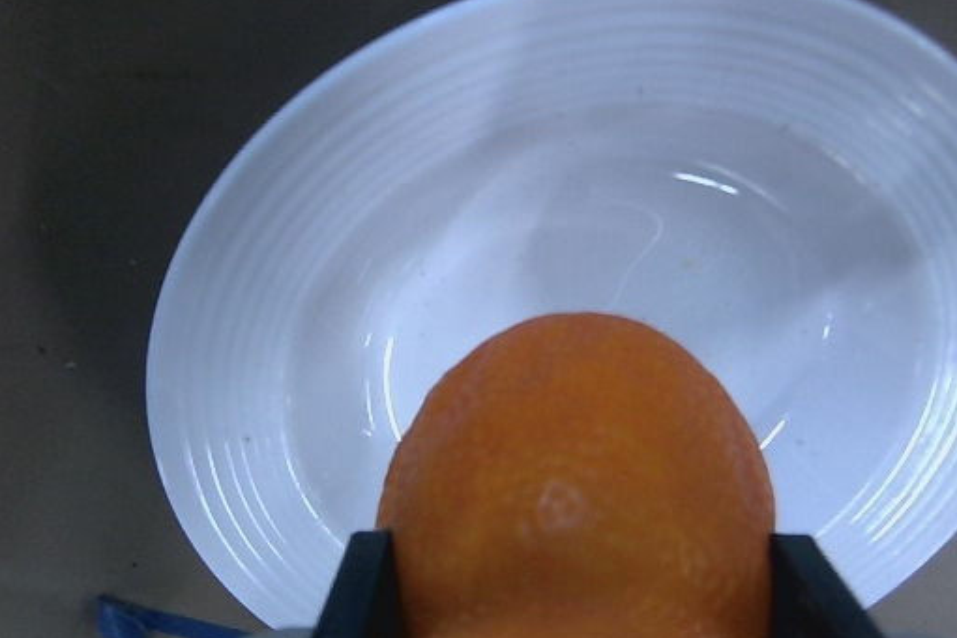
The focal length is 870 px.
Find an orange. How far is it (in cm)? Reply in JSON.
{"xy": [577, 513], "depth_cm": 13.2}
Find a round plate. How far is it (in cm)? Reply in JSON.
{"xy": [731, 158], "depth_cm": 19.6}
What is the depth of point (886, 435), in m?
0.238
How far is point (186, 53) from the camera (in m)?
0.192
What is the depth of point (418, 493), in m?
0.145
